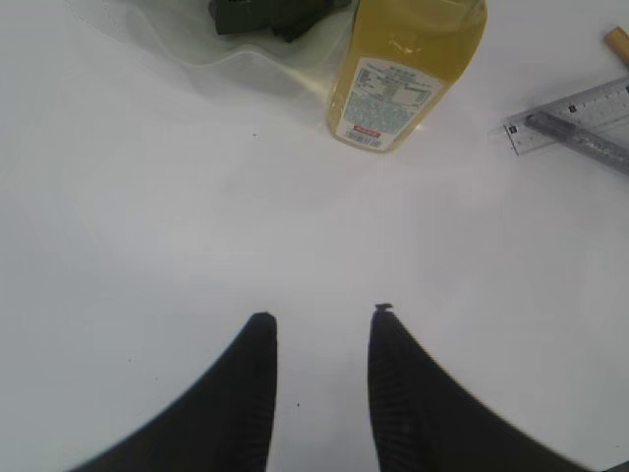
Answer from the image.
Operator: How far into the scene is the ruler located at (600, 108), counting from the camera?
A. 37 cm
B. 21 cm
Robot: A
Operator: you're the gripper. is the yellow bottle located at (414, 46) less than 9 cm from your fingertips?
A. Yes
B. No
Robot: B
Operator: Could you work out how far sideways the hand needs to shift to line up with the ruler located at (600, 108)?
A. 21 cm left
B. 21 cm right
Robot: B
